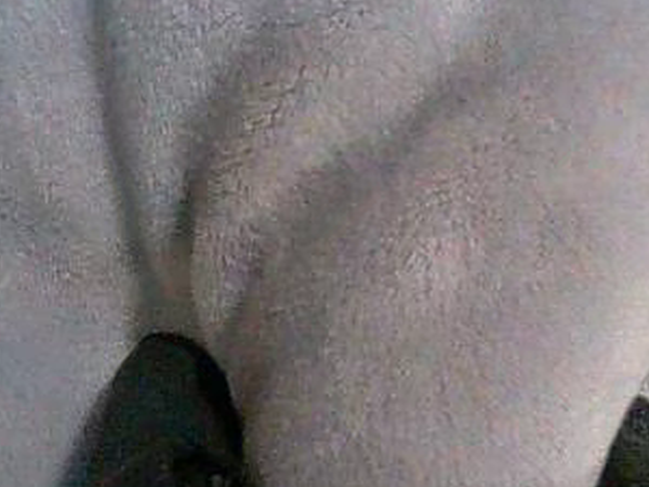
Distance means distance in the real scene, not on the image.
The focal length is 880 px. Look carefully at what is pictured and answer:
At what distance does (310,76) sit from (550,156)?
20 mm

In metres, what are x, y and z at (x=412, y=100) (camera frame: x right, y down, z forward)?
(0.007, -0.011, 0.069)

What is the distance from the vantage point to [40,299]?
0.093 metres

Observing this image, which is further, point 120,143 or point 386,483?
point 120,143

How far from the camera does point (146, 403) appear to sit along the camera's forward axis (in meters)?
0.075

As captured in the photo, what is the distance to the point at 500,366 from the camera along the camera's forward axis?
2.51 inches

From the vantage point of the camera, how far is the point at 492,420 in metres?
0.063

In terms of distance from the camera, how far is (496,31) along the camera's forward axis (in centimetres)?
6.9

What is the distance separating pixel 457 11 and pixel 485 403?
3.0cm

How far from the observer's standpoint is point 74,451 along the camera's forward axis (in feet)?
0.305

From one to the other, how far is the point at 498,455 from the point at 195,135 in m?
0.038

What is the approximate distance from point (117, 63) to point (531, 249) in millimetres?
42

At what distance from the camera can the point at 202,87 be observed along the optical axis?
0.079 metres

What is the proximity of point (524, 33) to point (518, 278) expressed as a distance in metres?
0.019

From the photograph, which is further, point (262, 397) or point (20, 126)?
point (20, 126)

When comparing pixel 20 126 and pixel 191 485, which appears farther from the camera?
pixel 20 126

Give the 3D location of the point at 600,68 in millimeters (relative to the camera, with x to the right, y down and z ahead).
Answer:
(21, -13, 69)

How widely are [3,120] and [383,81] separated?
42mm

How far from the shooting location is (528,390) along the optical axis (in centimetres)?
6.4

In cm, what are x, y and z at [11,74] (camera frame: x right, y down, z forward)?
(-3.1, -1.6, 8.9)

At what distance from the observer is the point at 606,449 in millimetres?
66
